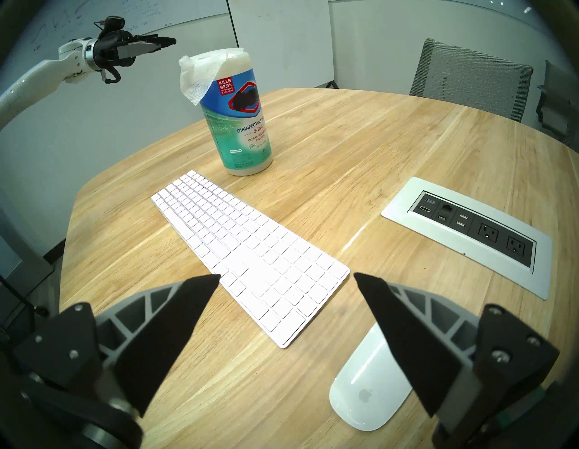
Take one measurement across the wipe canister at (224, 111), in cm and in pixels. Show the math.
True span ≈ 21.8 cm
Edge pixels: (211, 51), (238, 175)
Span in the image = √((238 - 211)² + (175 - 51)²) = 127 px
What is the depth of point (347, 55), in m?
2.30
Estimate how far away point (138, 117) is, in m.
1.58
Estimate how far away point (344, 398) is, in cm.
16.3
